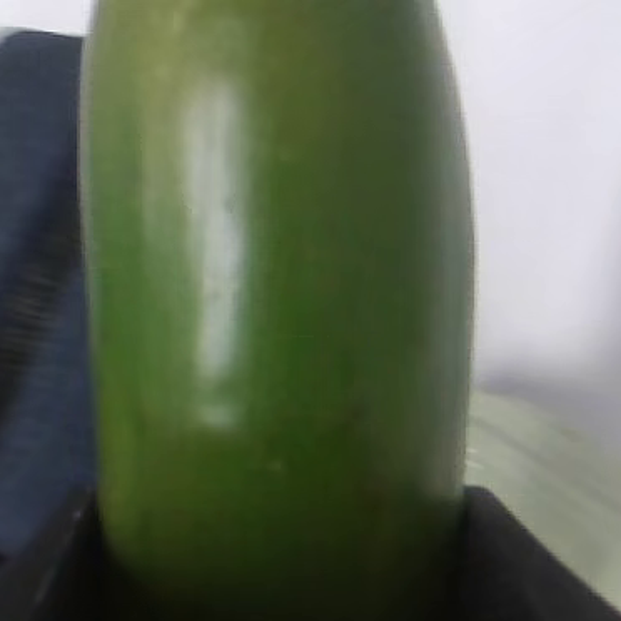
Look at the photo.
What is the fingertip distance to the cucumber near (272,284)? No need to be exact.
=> Around 5cm to the cucumber near (272,284).
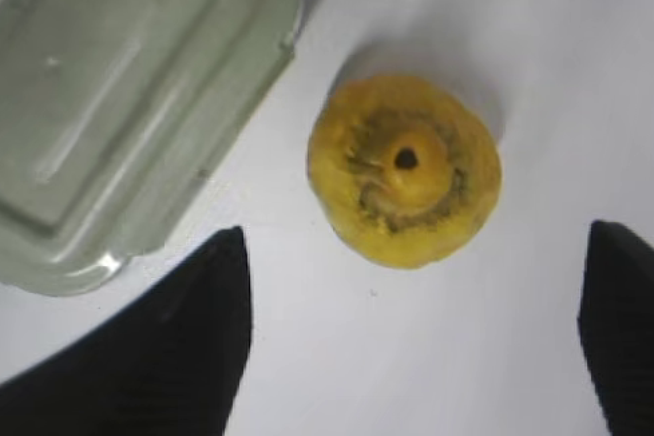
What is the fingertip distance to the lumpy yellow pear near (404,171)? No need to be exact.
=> Around 7cm to the lumpy yellow pear near (404,171).
